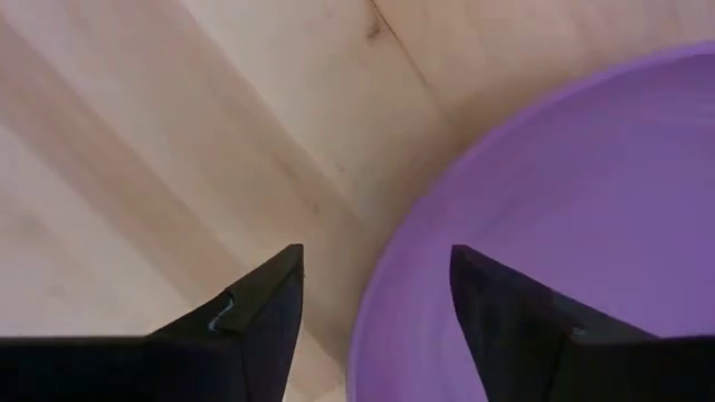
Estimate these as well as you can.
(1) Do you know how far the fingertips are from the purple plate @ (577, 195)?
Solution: Approx. 6.5 cm.
